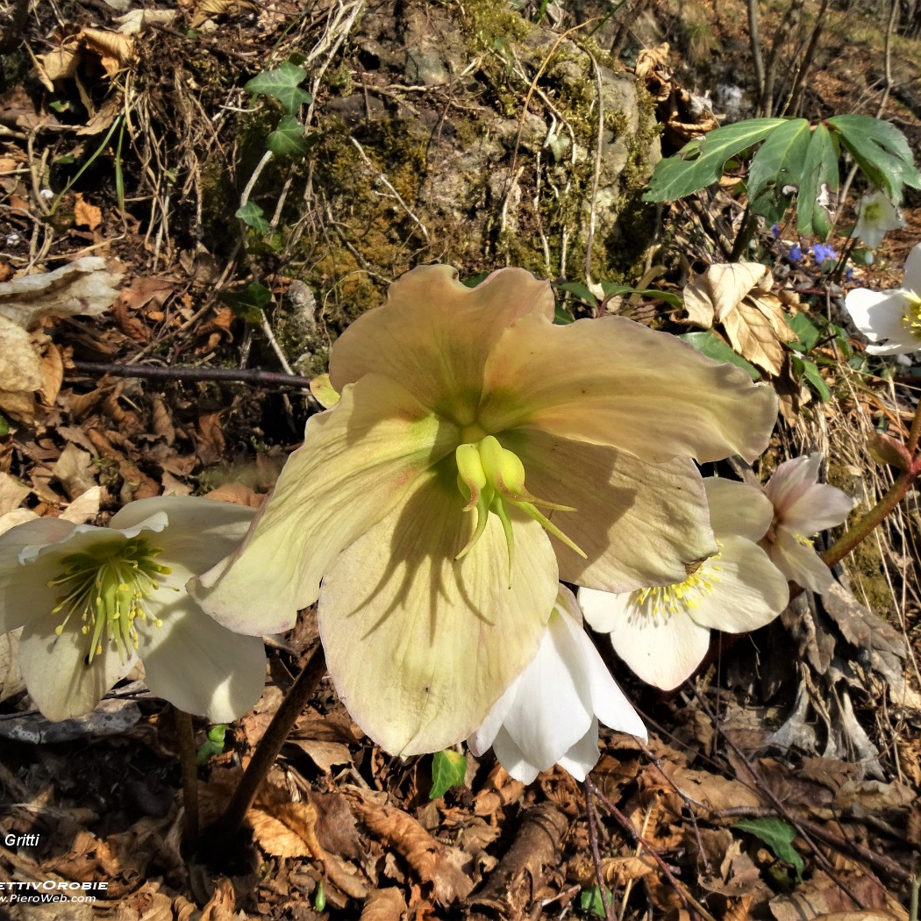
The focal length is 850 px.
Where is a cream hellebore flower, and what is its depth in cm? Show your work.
Pixel: (481, 491)
Edges: (235, 629), (692, 349)
Apparent size = sqrt((692 - 235)**2 + (629 - 349)**2) = 536 px
True size ~ 8.9 cm
Depth = focal length * true size / apparent size = 850 * 8.9 / 536 = 14.1 cm
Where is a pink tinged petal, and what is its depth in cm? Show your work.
Pixel: (623, 390)
Edges: (488, 366), (773, 420)
Apparent size = sqrt((773 - 488)**2 + (420 - 366)**2) = 290 px
True size ~ 4.6 cm
Depth = focal length * true size / apparent size = 850 * 4.6 / 290 = 13.5 cm
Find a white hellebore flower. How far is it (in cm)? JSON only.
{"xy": [113, 607], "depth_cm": 16.9}
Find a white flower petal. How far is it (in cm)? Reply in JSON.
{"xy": [0, 587], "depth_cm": 16.4}
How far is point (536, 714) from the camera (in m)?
0.153
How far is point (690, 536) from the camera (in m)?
0.146
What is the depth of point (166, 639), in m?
0.170
